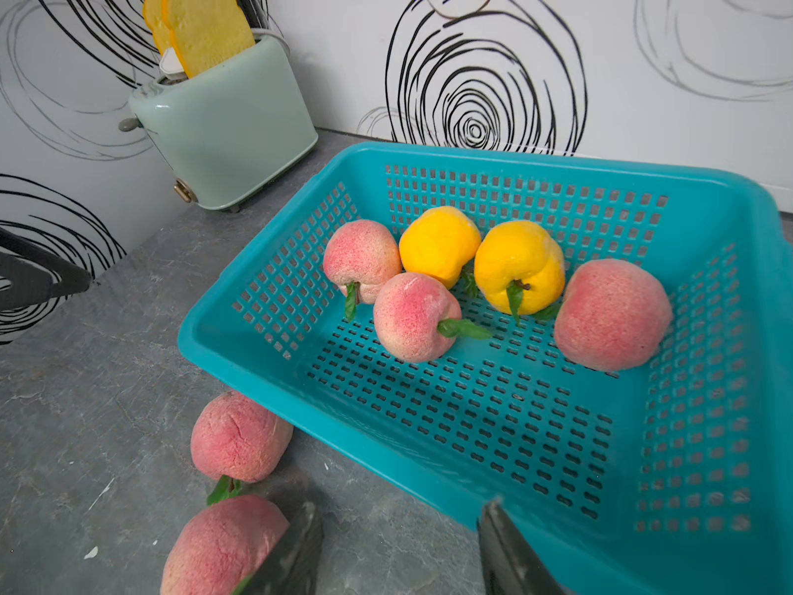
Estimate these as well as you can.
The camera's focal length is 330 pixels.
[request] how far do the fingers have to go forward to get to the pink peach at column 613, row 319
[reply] 13.3 cm
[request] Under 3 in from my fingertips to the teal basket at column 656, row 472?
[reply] no
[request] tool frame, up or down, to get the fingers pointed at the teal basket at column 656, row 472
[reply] down
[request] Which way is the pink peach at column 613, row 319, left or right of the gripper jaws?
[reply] right
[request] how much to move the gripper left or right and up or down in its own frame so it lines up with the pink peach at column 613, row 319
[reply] right: 14.2 cm, down: 2.5 cm
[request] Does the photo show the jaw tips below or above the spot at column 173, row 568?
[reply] above
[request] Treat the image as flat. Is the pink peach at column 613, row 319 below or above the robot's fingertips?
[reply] above
